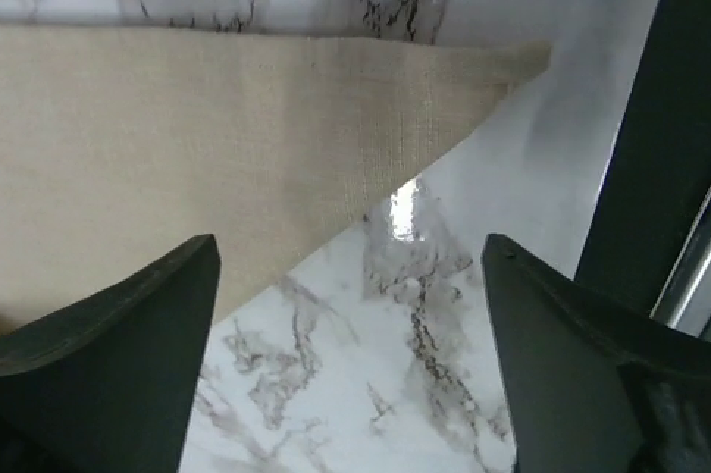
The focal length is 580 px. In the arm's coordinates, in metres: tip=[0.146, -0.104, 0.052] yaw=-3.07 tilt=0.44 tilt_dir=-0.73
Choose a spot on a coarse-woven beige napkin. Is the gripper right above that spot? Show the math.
Coarse-woven beige napkin: at (66, 152)
Where the gripper would land: (393, 170)
Offset right in the image ≈ -0.130 m
Offset up in the image ≈ -0.013 m (as if seen from straight overhead; perspective puts the point's pixel above the landing spot)
Image right, in the arm's axes = (cos(yaw), sin(yaw)) = (cos(-3.07), sin(-3.07)) = (-0.997, -0.072)
Image up, in the arm's axes = (-sin(yaw), cos(yaw)) = (0.072, -0.997)
Move = offset right × image right + offset up × image up = -0.130 × (-0.997, -0.072) + (-0.013) × (0.072, -0.997) = (0.129, 0.022) m
New position = tip + move = (0.146, -0.104) + (0.129, 0.022) = (0.275, -0.082) m
Length of the move = √(0.129² + 0.022²) = 0.131 m
Lined up (within 0.02 m)? 0.131 ≥ 0.02, so no
